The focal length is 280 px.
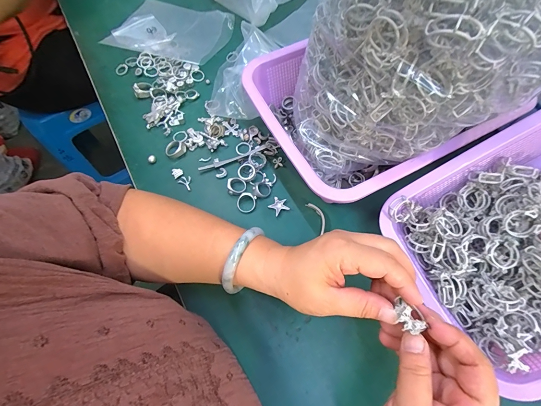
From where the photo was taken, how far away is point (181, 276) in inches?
11.04

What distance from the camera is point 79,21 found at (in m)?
0.496

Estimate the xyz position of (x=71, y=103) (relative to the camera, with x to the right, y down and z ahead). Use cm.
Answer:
(-52.4, -26.3, 73.7)

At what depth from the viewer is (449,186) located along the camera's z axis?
0.287m

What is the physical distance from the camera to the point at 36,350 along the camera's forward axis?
15.0 cm

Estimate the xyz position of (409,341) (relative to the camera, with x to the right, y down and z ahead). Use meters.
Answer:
(0.103, 0.103, 0.204)

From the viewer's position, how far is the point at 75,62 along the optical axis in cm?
67.2

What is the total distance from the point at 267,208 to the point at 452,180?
0.205m

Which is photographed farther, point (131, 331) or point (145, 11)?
point (145, 11)

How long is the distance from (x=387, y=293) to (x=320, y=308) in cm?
6.3

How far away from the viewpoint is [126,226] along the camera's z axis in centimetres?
26.5

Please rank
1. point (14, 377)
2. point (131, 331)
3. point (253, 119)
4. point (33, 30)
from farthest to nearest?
point (33, 30)
point (253, 119)
point (131, 331)
point (14, 377)

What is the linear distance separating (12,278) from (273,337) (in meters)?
0.221

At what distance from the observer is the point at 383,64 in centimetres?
19.7

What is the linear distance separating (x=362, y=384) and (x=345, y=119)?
257mm

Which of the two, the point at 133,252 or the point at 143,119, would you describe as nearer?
the point at 133,252

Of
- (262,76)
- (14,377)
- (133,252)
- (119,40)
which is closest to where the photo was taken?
(14,377)

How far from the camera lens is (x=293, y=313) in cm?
29.7

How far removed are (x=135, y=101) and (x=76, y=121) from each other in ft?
1.645

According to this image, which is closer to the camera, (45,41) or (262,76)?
(262,76)

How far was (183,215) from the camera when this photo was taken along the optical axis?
278mm

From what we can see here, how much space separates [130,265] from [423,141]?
30.2 cm

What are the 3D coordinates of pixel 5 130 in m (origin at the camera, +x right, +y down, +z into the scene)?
(-1.172, -0.319, 1.237)
